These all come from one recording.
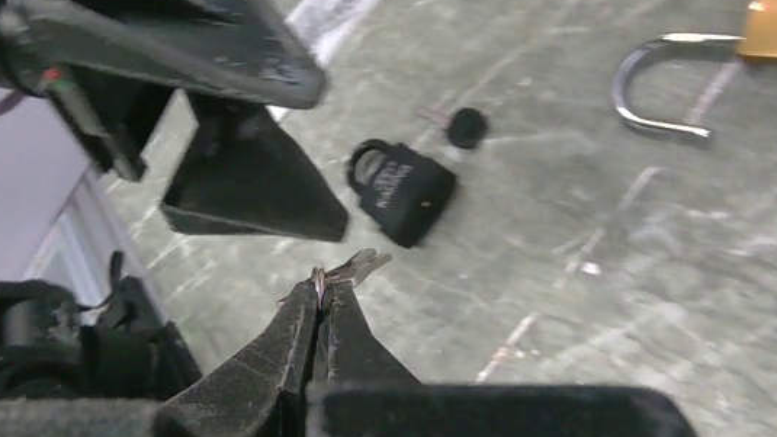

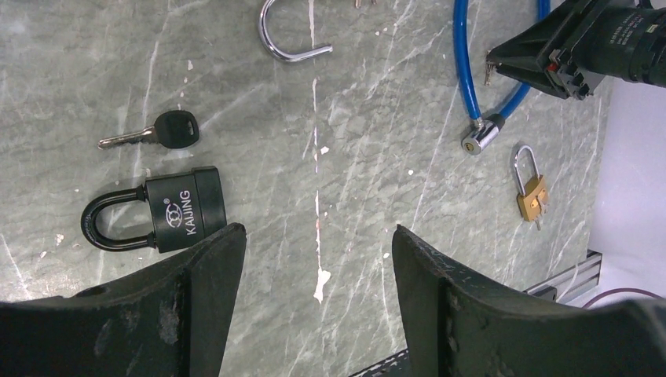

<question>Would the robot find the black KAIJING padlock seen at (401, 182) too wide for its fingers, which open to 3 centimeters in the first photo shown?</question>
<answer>yes</answer>
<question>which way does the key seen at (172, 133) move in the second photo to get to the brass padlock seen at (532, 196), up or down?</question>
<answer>down</answer>
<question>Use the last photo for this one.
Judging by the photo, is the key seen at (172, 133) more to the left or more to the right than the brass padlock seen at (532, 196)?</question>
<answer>left</answer>
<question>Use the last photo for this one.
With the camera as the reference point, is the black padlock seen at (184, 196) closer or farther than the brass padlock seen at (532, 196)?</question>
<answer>closer</answer>
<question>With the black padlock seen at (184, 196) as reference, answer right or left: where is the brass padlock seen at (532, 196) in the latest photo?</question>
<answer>right</answer>
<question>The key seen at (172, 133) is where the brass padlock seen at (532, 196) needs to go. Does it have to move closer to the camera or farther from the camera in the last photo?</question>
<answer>closer</answer>
